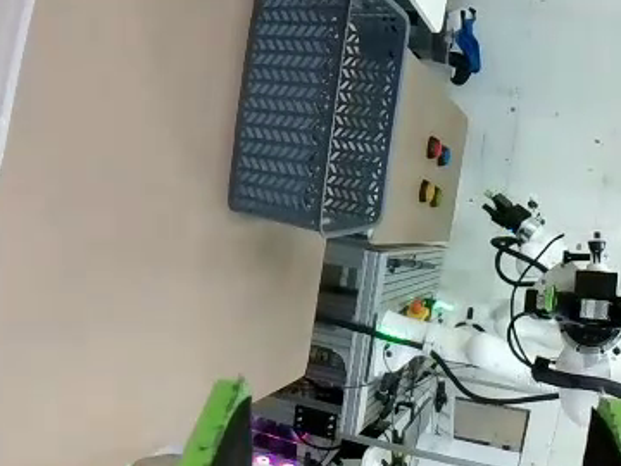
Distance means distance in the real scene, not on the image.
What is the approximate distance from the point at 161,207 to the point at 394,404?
69.67 inches

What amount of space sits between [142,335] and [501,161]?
8.961 feet

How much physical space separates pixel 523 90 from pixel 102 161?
288.7 cm

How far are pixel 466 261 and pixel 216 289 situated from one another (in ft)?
8.197

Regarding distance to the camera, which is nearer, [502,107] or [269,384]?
[269,384]

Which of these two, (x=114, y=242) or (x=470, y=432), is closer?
(x=114, y=242)

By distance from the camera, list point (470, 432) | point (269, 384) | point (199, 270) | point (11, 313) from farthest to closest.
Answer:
1. point (470, 432)
2. point (269, 384)
3. point (199, 270)
4. point (11, 313)

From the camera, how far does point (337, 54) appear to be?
2.161 ft

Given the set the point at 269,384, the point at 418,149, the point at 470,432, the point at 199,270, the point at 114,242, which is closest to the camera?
the point at 114,242

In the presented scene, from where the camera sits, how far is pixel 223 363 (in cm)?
80.0

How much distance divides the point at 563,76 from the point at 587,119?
0.259 m

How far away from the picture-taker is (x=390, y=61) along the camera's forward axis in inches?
32.10

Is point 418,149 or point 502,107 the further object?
point 502,107

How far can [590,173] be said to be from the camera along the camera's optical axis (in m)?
2.913

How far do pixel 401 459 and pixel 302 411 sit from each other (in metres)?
0.389

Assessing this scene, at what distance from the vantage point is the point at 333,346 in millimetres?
1977

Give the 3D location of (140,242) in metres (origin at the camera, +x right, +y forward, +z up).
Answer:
(-0.171, 0.615, -0.009)

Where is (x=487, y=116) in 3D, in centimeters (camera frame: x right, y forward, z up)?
(90.3, 310.6, 60.7)

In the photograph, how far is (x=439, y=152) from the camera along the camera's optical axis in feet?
6.876

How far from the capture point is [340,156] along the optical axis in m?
0.891

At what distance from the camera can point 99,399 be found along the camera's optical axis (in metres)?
0.579

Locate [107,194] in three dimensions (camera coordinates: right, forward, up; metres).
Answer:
(-0.188, 0.559, 0.036)

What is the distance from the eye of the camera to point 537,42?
3.021 metres
